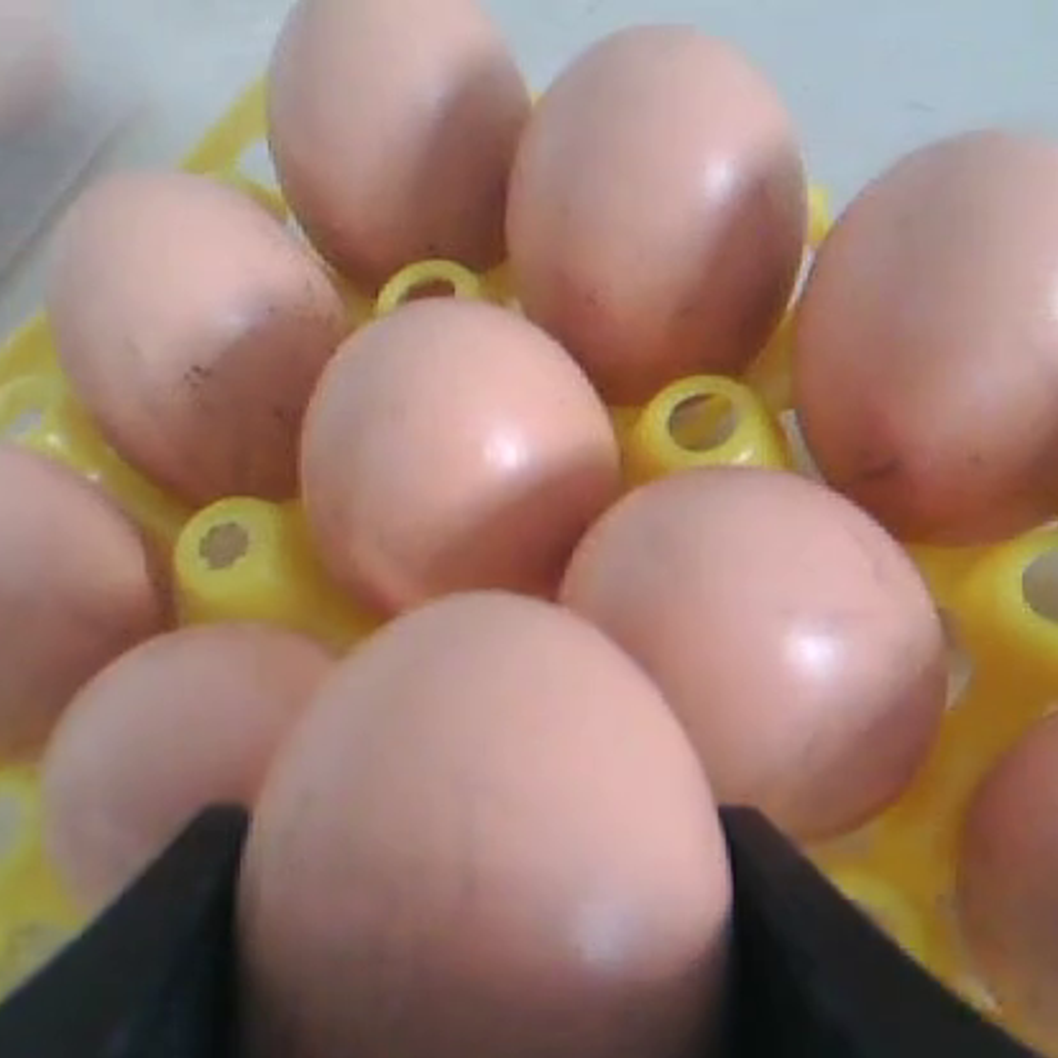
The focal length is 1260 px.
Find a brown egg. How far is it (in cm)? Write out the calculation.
Position in the image: (486, 895)
Opposite edges: (241, 911), (729, 911)
Apparent span = 729 - 241 = 488 px
True span ≈ 3.8 cm
Depth = focal length * true span / apparent span = 1260 * 3.8 / 488 = 9.8 cm
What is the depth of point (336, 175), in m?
0.192
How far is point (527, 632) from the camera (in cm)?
10.5
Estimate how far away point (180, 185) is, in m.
0.182
